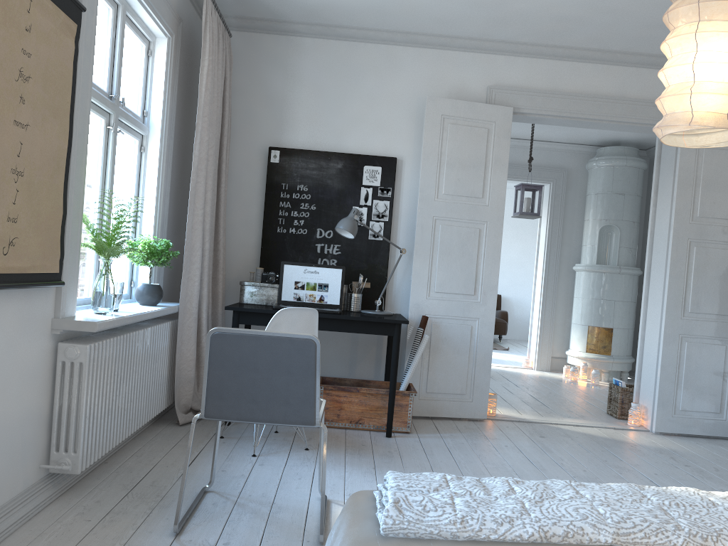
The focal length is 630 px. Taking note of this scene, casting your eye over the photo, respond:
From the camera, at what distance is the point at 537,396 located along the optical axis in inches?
235

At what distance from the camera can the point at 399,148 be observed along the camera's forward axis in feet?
15.5

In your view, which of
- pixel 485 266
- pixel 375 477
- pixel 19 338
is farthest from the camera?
pixel 485 266

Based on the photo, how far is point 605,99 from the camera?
472 cm

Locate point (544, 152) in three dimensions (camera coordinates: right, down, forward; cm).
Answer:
(223, -163, 780)

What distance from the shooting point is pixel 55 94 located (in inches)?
93.2

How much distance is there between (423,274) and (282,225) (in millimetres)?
1097

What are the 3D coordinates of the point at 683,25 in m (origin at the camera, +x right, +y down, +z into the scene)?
(1.08, -0.87, 2.12)

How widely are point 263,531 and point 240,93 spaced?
3.30 m

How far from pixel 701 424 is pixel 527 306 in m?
7.15

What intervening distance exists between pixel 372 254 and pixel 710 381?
2719 mm

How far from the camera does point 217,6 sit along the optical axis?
4.42 meters

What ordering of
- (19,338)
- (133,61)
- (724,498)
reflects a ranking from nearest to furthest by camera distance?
(724,498) < (19,338) < (133,61)

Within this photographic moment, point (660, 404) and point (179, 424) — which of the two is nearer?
point (179, 424)

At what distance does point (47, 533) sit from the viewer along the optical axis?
2.30 m

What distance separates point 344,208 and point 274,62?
121cm

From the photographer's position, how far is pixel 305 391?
239 centimetres

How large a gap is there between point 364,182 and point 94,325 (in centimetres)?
254

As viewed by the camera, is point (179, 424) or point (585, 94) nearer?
point (179, 424)

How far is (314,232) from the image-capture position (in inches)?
184

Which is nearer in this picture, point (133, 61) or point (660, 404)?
point (133, 61)

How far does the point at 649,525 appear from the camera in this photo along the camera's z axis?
3.98 ft

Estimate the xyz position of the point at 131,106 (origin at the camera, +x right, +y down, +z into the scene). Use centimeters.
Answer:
(-133, -103, 362)
